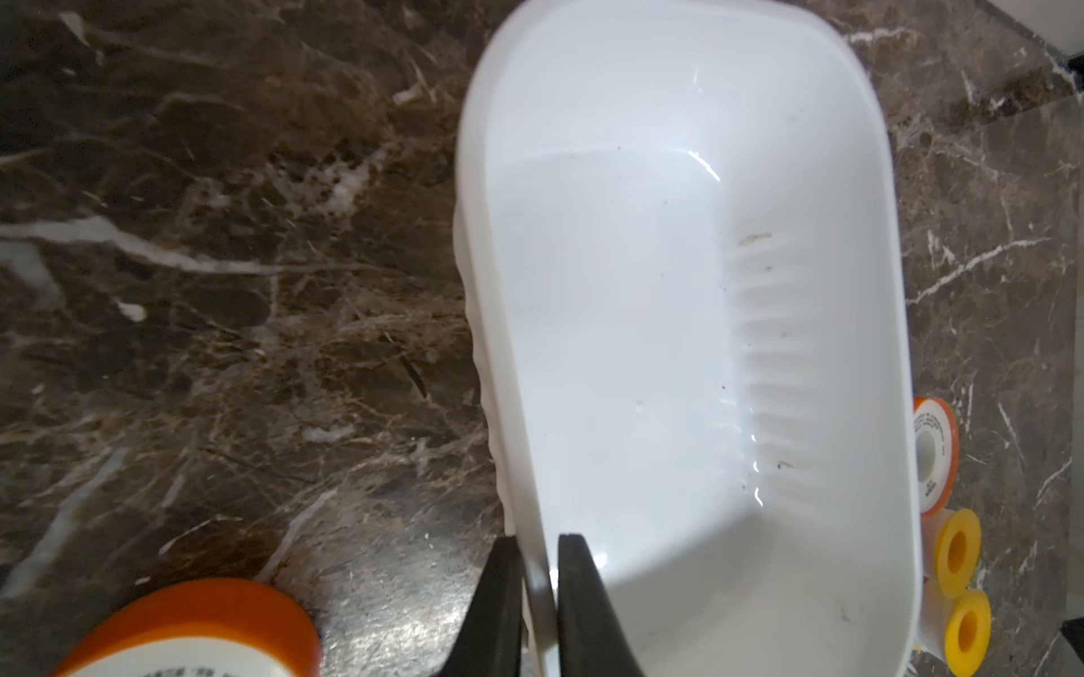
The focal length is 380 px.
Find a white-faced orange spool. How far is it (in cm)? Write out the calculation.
Position in the image: (935, 421)
Edges: (934, 398), (940, 509)
Apparent size = sqrt((940 - 934)^2 + (509 - 398)^2) = 111 px
Actual size: about 7.1 cm
Distance = focal length * actual size / apparent size = 380 * 7.1 / 111 = 24.3 cm
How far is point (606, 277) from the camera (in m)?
0.16
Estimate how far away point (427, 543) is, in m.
0.14
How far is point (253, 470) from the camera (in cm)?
12.0
